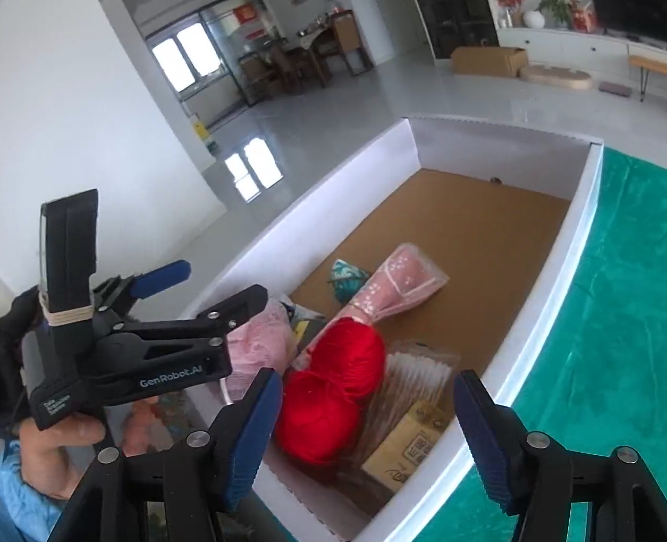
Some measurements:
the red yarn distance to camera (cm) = 23
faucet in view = no
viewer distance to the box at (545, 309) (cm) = 17
